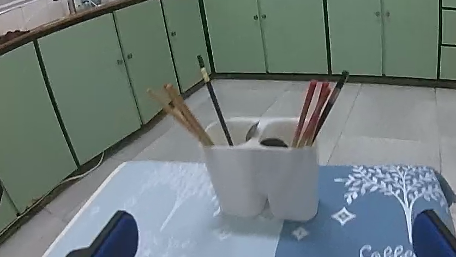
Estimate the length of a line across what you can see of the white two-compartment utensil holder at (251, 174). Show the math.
Physical size ≈ 14.2 cm
Edge pixels: (208, 169), (318, 169)
Size in the image = 318 - 208 = 110 px
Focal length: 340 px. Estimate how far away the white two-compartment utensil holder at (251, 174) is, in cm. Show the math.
Depth = focal length * physical size / size in the image = 340 * 14.2 / 110 = 43.9 cm
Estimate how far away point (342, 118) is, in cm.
177.2
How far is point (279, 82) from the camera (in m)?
2.381
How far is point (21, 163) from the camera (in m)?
1.197
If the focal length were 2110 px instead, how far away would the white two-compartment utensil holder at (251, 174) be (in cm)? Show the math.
Depth = focal length * physical size / size in the image = 2110 * 14.2 / 110 = 272.4 cm
